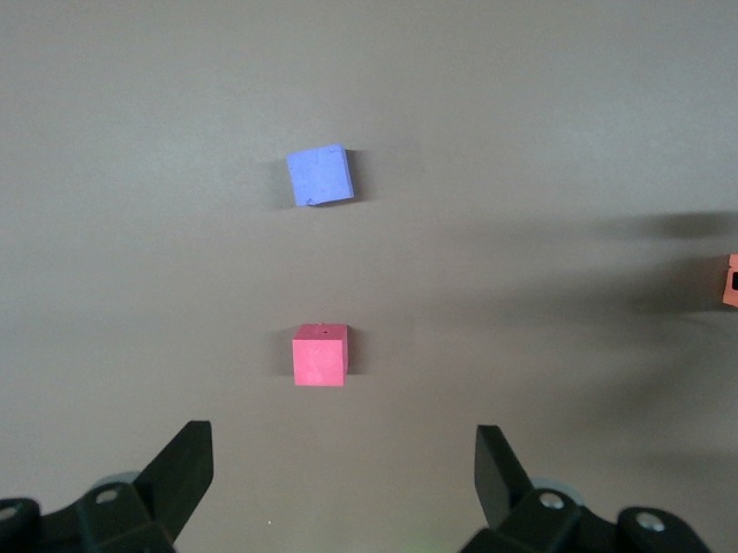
### What's the grasp width for the red-pink block at column 319, row 354 in cm?
approx. 6.6 cm

### Between the purple-blue block at column 319, row 175 and the red-pink block at column 319, row 354, how far is it in cm?
approx. 20.8 cm

